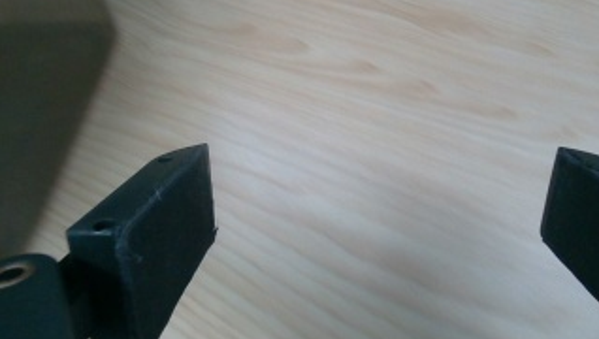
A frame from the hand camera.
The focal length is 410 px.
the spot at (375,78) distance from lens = 9.7 in
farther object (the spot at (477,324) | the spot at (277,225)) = The spot at (277,225)
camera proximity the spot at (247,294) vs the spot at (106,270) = The spot at (106,270)
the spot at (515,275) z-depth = 7.0 in
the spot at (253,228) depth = 8.1 in
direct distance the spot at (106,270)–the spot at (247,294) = 5.0 in
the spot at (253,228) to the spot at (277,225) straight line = 0.5 in
